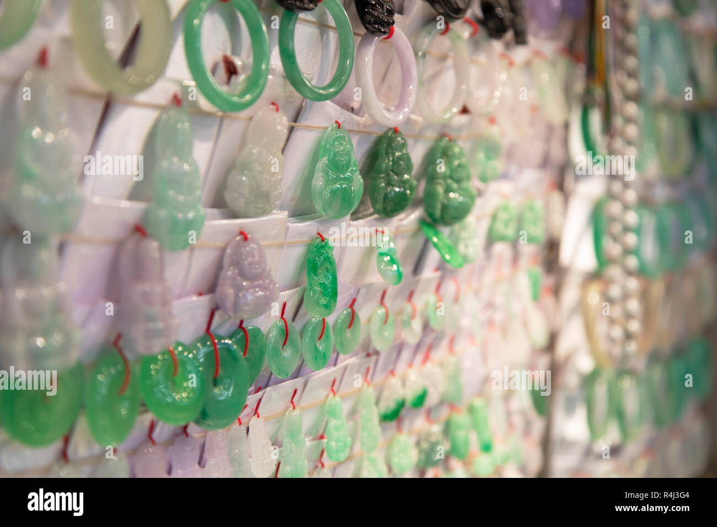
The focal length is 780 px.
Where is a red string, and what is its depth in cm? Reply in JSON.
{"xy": [214, 343], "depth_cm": 43.8}
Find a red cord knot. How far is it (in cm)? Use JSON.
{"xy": [284, 324], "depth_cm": 47.7}
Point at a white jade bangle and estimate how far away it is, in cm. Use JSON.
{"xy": [368, 78], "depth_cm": 47.7}
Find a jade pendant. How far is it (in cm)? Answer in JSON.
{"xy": [174, 183], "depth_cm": 39.6}
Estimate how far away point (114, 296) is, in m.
0.407
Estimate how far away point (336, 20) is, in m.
0.451
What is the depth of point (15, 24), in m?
0.345
